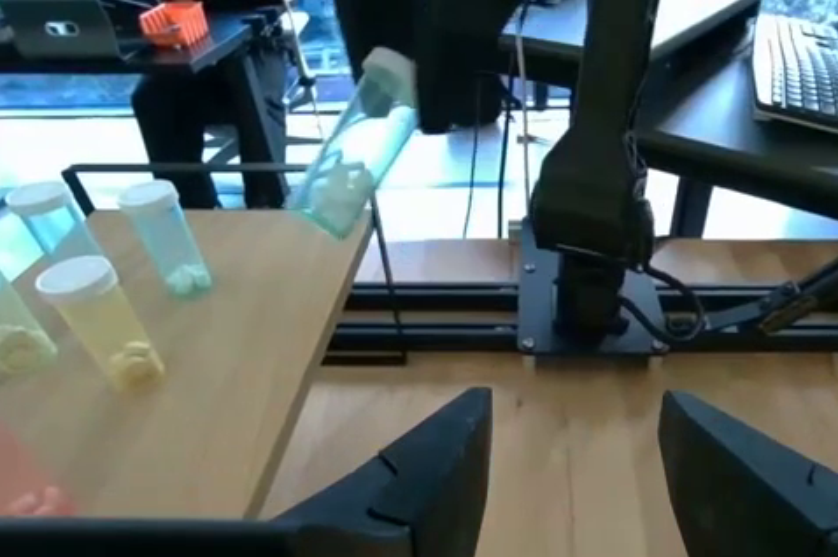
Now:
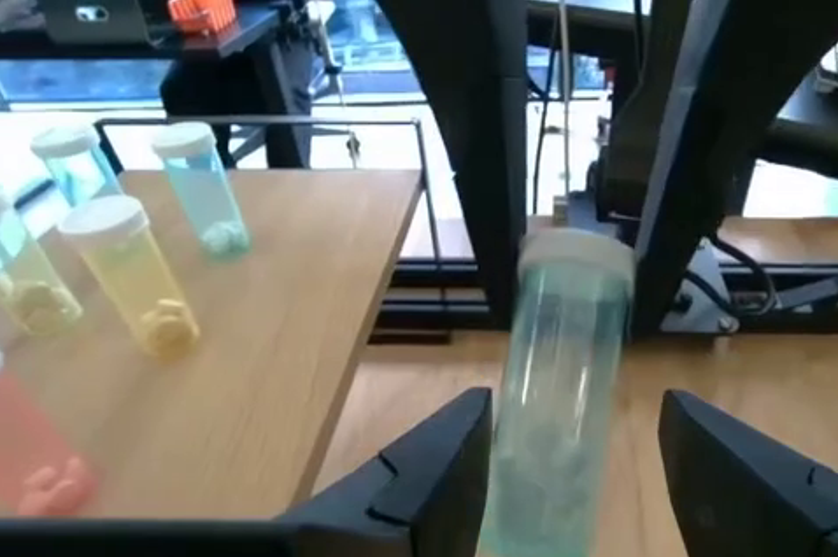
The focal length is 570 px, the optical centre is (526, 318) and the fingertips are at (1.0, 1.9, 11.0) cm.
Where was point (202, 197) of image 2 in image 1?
[166, 242]
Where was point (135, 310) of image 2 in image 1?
[105, 353]
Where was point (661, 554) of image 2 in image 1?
out of view
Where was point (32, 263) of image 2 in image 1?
[9, 304]
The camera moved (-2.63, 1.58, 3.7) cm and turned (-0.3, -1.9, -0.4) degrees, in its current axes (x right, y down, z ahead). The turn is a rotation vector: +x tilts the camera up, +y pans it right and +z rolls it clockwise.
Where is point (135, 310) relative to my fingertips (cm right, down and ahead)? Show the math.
Match in image 1: (105, 353)
Lens distortion: small
With the camera's turn undone = (105, 353) rotated by (0.3, 1.9, 0.4) degrees = (133, 346)
Parallax in y = 346 - 310 = 36 px
Pixels from centre = 346 - 318 = 28 px
Depth = (focal length * move down - pixels from centre * move ahead) / parallax = (570 * 1.58 - 28 * 3.7) / 36 = (900.6 - 103.6) / 36 = 797 / 36 = 22.1 cm
Right of the camera: about -15.4 cm
Down from the camera: about -0.3 cm
Offset = (right, down, depth) - fingertips = (-15.4, -0.3, 22.1) - (1.0, 1.9, 11.0) = (-16.4, -2.2, 11.1) cm
Between the fingers? no
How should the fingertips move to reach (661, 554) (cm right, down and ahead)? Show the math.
Match in image 1: out of view, so can't triangulate
Depth by eye: about 31.8 cm
Right of the camera: about 7.6 cm
Down from the camera: about 13.3 cm
Offset = (right, down, depth) - fingertips = (7.6, 13.3, 31.8) - (1.0, 1.9, 11.0) = (6.6, 11.4, 20.8) cm
Between the fingers? no
